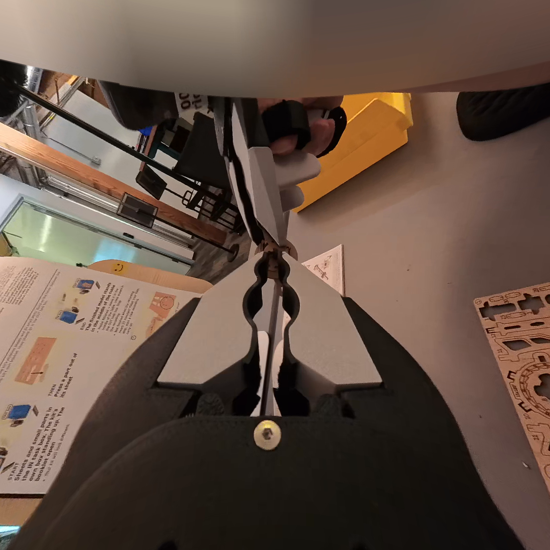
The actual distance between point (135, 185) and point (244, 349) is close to 543.7 cm.
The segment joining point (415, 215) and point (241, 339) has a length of 33.0 cm.
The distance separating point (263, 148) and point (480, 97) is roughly 32.4 cm.
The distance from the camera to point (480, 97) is 28.4 cm.
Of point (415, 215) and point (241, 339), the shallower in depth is point (241, 339).
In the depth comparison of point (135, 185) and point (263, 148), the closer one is point (263, 148).
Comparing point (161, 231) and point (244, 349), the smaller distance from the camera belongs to point (244, 349).
